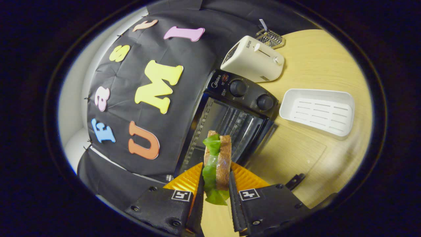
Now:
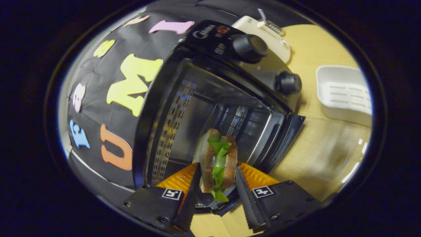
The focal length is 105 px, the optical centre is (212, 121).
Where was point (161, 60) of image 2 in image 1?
[182, 67]
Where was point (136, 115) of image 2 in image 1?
[164, 113]
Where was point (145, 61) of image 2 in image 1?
[167, 67]
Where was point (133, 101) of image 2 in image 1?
[160, 101]
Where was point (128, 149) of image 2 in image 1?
[155, 141]
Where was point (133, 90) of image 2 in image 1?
[160, 92]
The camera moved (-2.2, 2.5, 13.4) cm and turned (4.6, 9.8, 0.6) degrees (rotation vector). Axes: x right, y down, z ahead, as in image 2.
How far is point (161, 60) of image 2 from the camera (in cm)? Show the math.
Match in image 1: (182, 67)
Lens distortion: too large to triangulate
Depth by eye ≈ 43.0 cm
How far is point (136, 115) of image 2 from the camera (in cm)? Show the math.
Match in image 1: (164, 113)
Lens distortion: too large to triangulate
Depth by eye ≈ 46.6 cm
